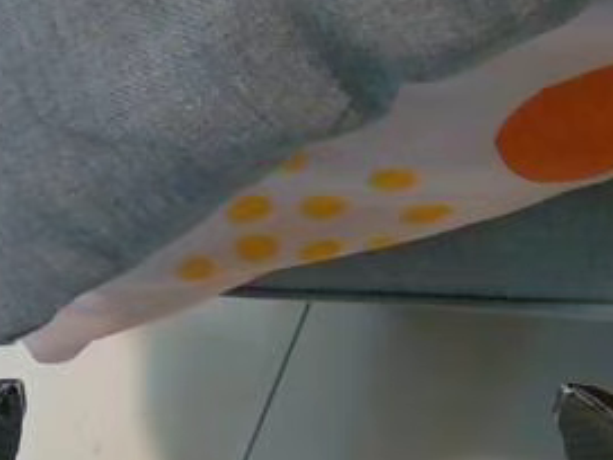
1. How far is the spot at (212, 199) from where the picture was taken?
~20.0 cm
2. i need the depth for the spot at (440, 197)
~31.2 cm
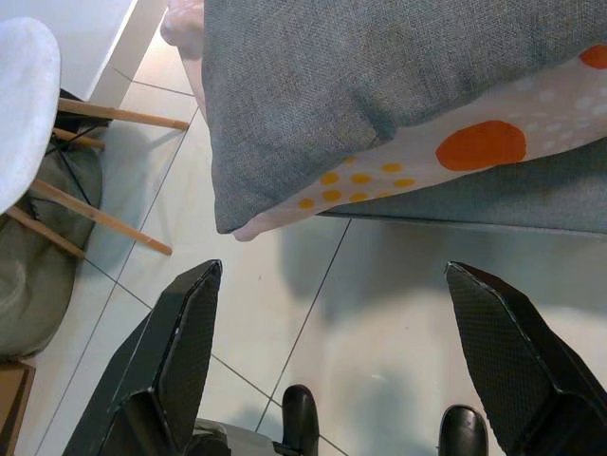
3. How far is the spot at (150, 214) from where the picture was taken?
~112.1 cm
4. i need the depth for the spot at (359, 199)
~31.2 cm
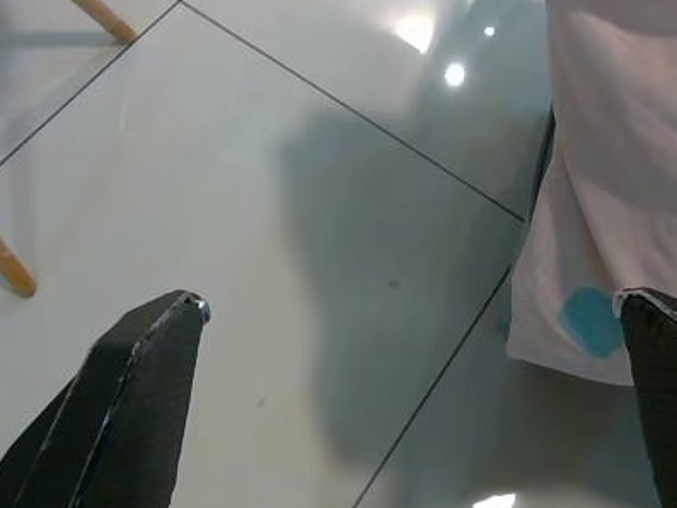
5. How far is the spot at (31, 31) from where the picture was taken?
~95.2 cm
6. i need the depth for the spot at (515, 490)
~77.9 cm
